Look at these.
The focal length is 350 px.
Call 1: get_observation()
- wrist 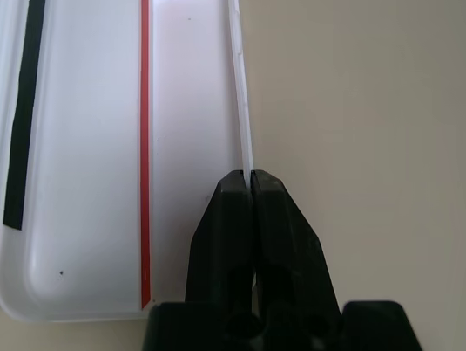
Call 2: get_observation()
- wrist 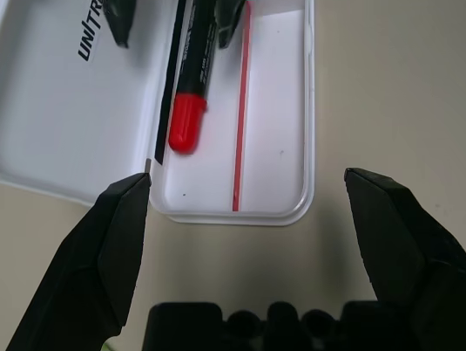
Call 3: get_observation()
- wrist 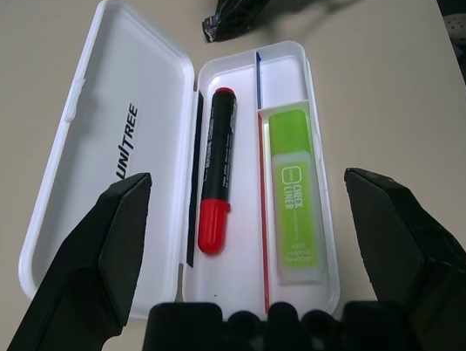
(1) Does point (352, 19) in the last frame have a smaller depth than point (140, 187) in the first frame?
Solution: nope
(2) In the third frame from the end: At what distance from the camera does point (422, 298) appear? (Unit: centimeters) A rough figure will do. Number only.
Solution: 11
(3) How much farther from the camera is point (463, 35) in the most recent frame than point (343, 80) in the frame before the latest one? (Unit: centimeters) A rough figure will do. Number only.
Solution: 94
